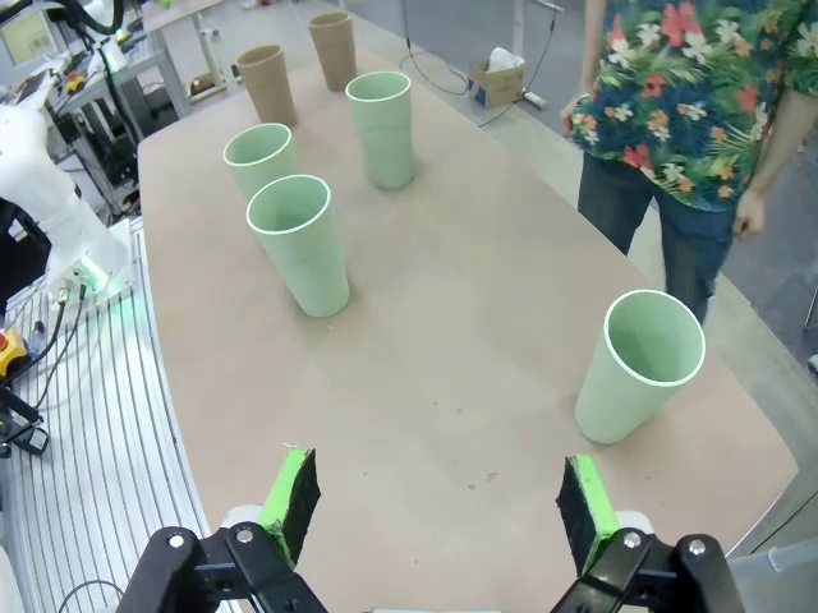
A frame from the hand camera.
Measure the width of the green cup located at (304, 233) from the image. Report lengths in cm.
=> Approx. 7.7 cm.
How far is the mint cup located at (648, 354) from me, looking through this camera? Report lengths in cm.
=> Approx. 37.8 cm.
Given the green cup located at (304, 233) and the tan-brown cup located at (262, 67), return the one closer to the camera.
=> The green cup.
